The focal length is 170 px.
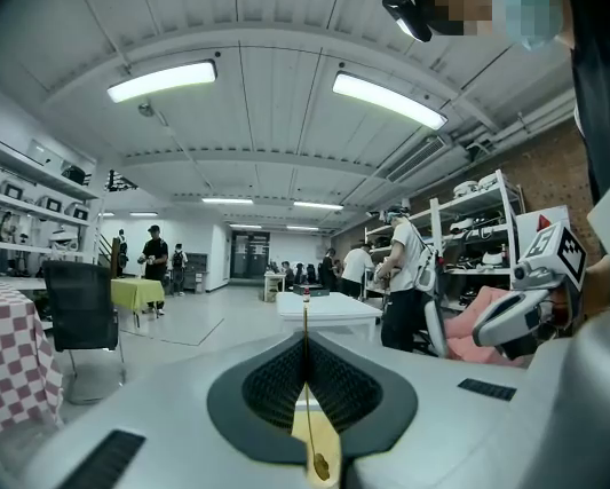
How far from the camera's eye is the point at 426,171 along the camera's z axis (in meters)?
2.589

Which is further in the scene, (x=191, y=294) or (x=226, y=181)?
(x=191, y=294)

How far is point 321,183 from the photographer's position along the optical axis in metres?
4.020

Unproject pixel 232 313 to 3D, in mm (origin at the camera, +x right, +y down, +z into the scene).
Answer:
(-1502, 1428, 3292)

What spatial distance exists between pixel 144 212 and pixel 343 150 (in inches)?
229.78

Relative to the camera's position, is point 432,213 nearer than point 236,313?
Yes

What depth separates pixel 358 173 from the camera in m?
3.062

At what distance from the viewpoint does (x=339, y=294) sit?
162.1cm

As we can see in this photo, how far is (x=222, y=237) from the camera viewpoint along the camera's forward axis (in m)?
5.163

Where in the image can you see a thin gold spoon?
(321, 465)

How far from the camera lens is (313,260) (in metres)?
5.242

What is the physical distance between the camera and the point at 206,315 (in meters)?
2.917

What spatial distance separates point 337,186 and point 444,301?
3.305 metres

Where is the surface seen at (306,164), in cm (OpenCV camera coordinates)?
(2.1, -141.1, 289.3)

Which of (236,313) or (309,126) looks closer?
(309,126)

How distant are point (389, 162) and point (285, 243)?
3.476m

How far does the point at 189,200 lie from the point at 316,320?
200.14 inches

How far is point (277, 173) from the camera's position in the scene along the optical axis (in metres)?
3.549
